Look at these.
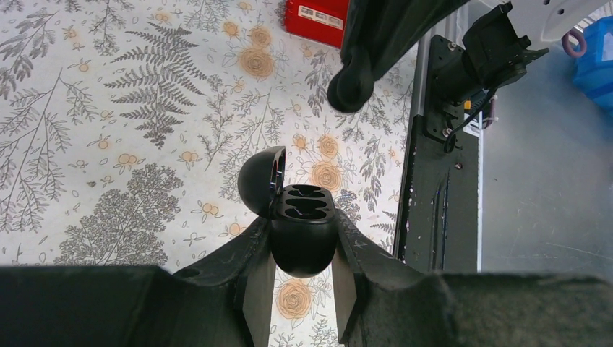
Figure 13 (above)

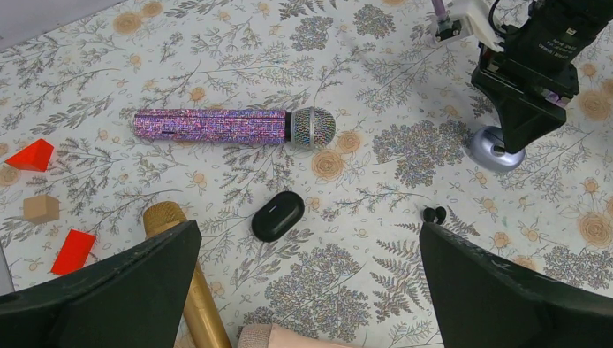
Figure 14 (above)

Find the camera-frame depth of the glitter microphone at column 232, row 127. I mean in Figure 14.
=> 446 millimeters
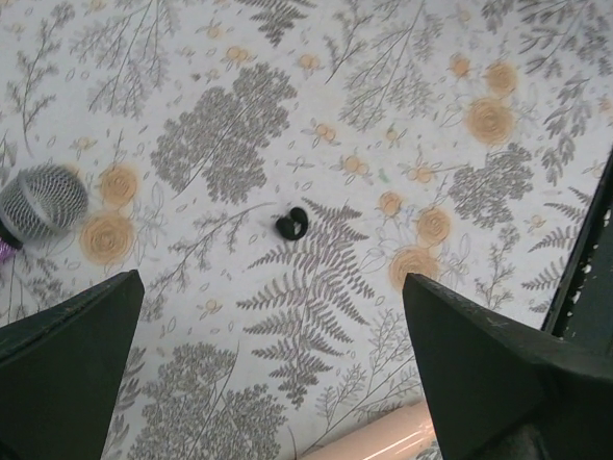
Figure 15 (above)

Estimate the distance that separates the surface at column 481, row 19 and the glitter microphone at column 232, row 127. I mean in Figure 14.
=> 286 millimeters
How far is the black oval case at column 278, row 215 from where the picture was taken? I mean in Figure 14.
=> 421 millimeters
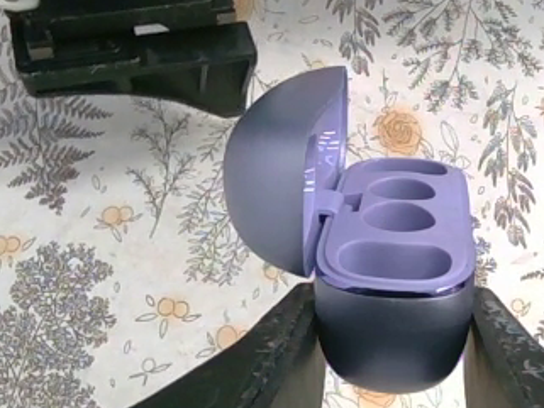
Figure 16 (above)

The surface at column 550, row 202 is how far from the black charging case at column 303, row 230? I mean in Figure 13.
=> 592 millimeters
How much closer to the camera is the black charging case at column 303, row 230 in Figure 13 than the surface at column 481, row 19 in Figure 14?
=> 271 millimeters
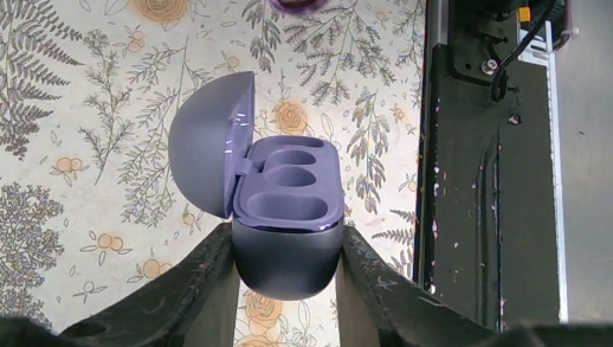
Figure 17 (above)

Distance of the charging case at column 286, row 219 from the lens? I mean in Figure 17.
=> 122 millimeters
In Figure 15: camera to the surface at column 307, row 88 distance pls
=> 367 millimeters
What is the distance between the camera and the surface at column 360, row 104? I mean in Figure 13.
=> 106 millimeters
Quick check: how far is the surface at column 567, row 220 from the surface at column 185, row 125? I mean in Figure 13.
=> 624 millimeters
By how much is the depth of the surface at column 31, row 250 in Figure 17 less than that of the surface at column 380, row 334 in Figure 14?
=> 71 millimeters
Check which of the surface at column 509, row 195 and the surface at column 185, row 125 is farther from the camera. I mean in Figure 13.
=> The surface at column 509, row 195
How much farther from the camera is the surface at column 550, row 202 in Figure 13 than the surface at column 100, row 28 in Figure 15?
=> 178 millimeters
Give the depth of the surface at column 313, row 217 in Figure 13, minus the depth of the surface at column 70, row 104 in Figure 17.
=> -249 millimeters
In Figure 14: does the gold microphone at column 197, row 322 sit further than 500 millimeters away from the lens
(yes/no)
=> No
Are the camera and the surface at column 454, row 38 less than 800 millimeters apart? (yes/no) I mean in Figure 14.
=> Yes
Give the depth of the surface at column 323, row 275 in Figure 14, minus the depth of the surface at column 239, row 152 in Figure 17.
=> 290 millimeters
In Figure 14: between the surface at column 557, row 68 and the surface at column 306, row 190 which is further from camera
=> The surface at column 306, row 190
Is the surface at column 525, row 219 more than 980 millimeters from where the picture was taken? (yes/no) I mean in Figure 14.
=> No
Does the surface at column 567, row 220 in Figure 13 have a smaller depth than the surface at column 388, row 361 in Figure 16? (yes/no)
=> No
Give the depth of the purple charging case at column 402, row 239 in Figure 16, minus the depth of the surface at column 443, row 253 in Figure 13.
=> -294 millimeters
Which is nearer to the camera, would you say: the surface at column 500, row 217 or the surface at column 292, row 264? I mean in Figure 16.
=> The surface at column 292, row 264
